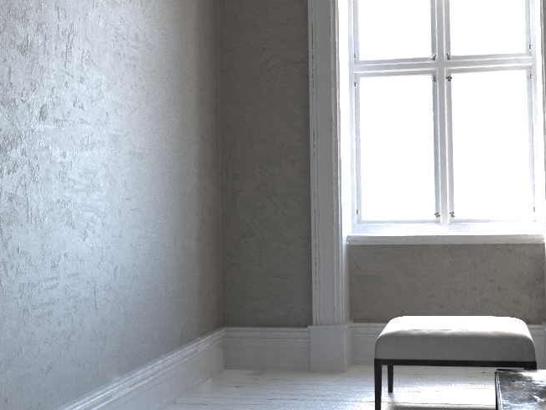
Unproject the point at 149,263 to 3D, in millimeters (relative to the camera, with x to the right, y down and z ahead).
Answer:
(-668, 316, 4181)

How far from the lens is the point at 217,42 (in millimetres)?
5258

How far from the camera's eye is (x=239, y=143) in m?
5.24

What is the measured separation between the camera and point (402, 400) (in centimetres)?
424

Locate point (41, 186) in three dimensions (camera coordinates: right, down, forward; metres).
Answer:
(-0.95, -0.08, 3.19)

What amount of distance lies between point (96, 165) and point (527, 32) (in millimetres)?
3171

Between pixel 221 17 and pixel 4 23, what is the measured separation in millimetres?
2487

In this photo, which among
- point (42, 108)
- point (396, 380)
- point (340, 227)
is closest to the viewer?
point (42, 108)

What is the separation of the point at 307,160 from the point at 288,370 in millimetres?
1424

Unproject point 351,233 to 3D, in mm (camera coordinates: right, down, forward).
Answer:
(565, 209, 5364)

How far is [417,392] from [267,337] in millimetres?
1192

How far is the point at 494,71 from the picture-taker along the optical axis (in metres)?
5.14

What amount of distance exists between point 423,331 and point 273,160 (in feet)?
5.94

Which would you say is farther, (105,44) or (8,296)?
(105,44)

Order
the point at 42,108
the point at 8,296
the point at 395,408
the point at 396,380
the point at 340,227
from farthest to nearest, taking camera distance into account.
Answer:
the point at 340,227 → the point at 396,380 → the point at 395,408 → the point at 42,108 → the point at 8,296

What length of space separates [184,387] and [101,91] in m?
1.90

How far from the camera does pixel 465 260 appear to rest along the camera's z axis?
503 centimetres

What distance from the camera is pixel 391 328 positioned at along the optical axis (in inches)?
157

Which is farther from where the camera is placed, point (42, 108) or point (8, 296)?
point (42, 108)

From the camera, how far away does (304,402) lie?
4293 millimetres

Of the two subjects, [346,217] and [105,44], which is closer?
[105,44]

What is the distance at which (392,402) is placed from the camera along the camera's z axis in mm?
4213

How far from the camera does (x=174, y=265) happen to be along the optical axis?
4.51 meters
